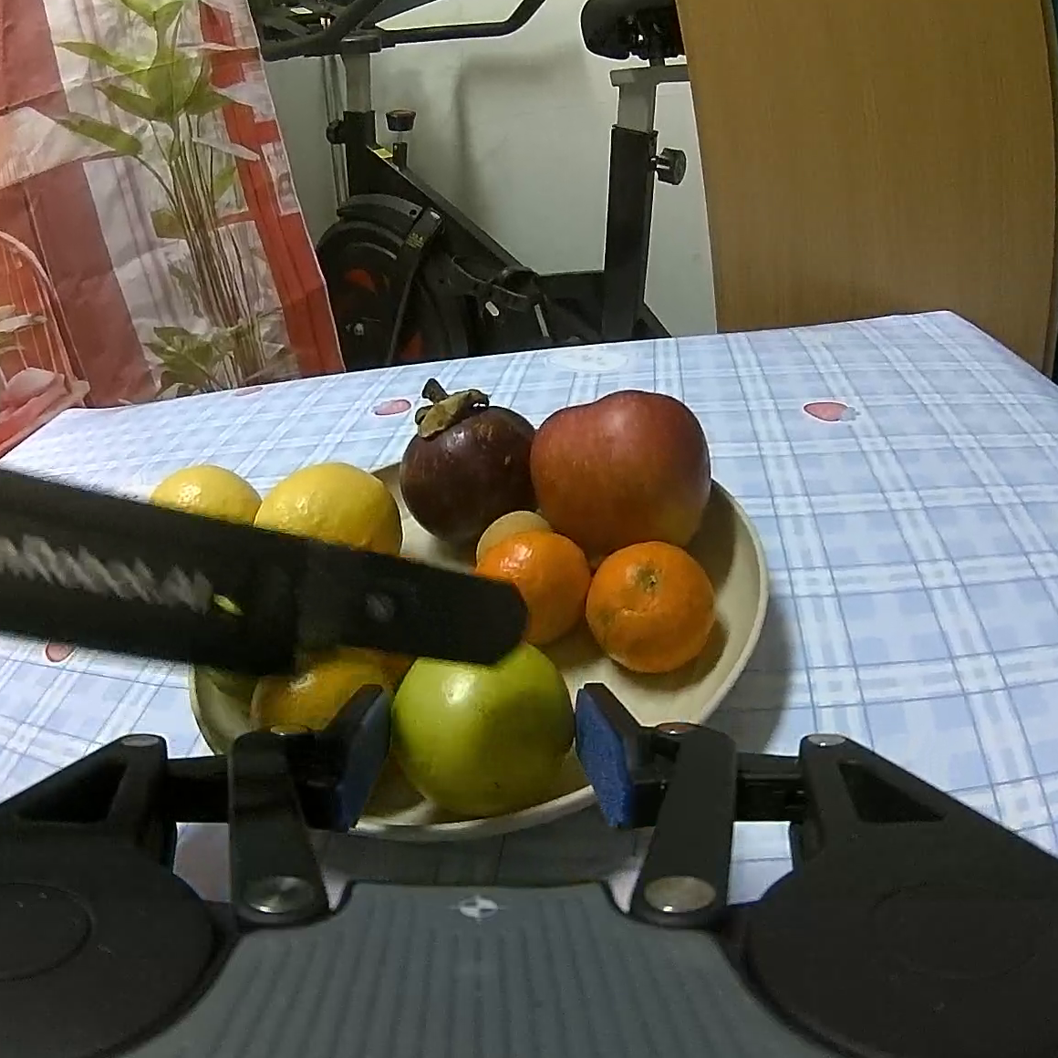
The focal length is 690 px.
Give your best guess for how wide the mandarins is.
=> 3.9 cm
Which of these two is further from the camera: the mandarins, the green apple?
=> the mandarins
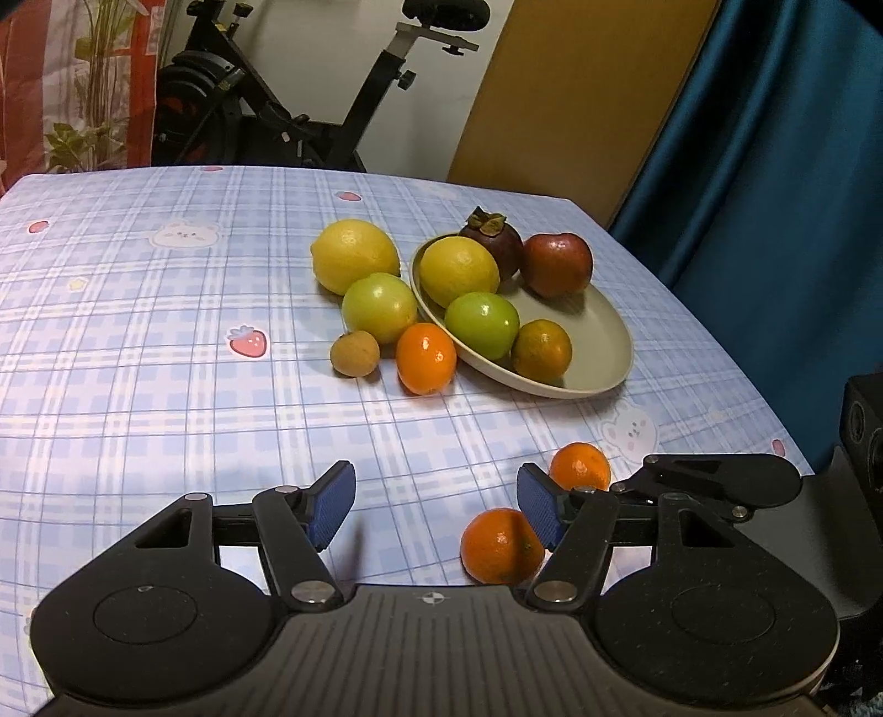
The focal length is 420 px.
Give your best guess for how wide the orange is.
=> 3.6 cm
